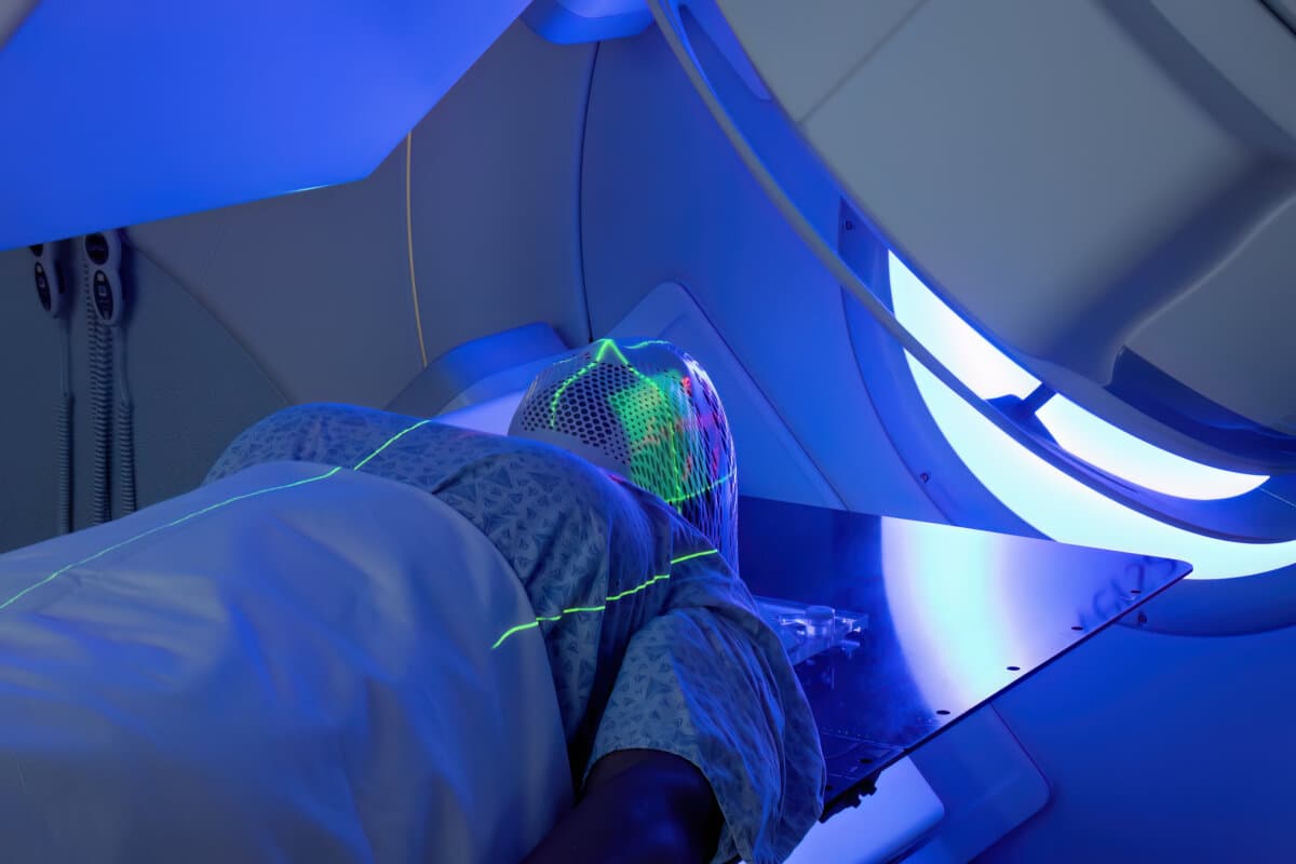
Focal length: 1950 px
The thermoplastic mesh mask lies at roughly 2.15 m from the camera.
